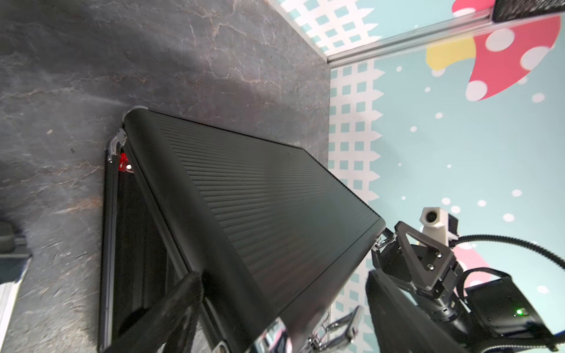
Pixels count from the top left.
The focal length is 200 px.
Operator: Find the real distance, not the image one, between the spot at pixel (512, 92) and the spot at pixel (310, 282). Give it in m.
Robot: 0.663 meters or so.
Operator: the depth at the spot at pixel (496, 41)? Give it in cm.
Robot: Estimated at 47.5 centimeters.
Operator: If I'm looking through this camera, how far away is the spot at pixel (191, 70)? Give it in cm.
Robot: Its depth is about 26.8 centimeters.
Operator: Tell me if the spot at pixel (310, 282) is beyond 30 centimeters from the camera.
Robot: no
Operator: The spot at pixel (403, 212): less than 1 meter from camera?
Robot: yes
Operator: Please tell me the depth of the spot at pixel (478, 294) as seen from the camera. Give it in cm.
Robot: About 28.1 centimeters.
